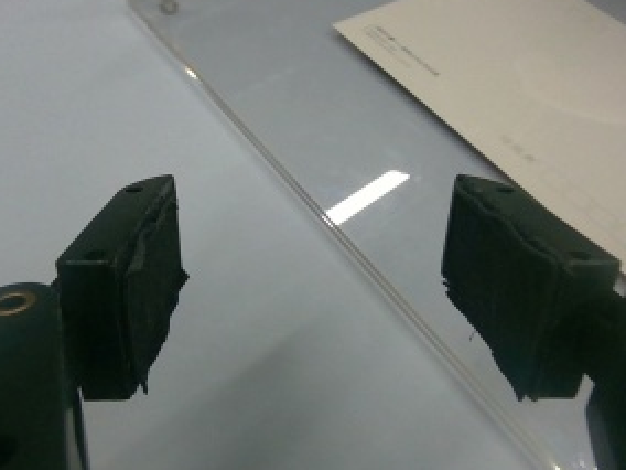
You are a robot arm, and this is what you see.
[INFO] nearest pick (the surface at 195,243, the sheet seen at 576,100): surface at 195,243
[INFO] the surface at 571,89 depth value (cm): 22.6
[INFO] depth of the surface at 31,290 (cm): 7.1
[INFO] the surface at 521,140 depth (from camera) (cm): 20.2
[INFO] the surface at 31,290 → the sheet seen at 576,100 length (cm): 23.2
